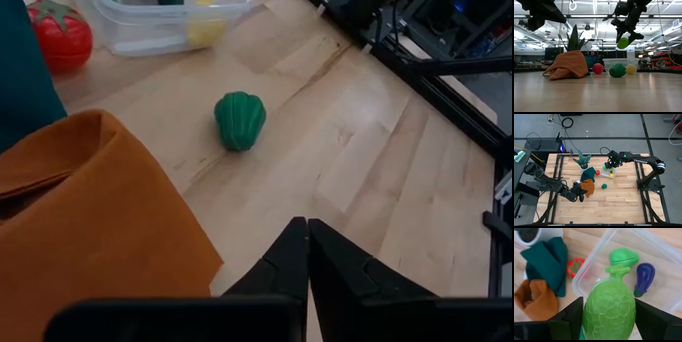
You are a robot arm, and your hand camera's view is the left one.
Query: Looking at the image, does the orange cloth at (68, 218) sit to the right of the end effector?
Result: No.
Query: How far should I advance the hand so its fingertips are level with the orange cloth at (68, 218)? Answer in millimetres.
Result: Approx. 38 mm.
